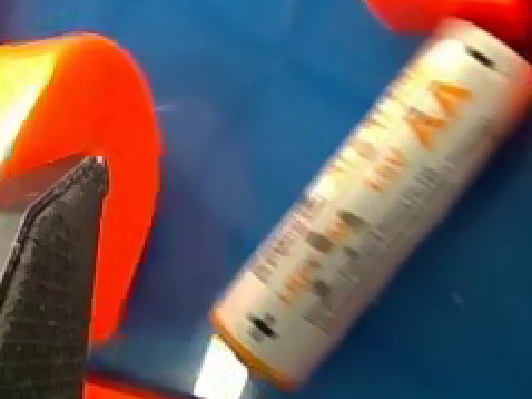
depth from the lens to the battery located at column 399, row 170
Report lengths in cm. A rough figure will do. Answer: 11 cm
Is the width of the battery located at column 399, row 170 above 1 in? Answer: nope
